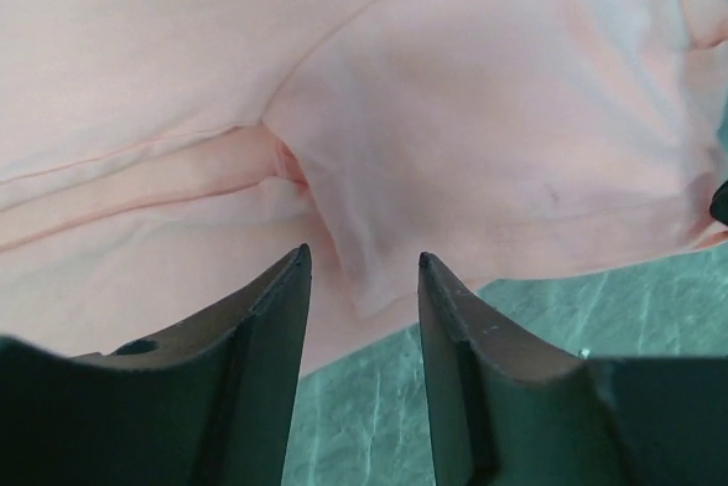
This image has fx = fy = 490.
Q: Is the pink cloth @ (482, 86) left or right of the robot hand? Tell me briefly.
A: Right, as far as I can tell.
Q: Given the gripper's current pointing direction, how far ahead of the fingertips is the pink cloth? Tell me briefly.
A: 0.098 metres from the fingertips.
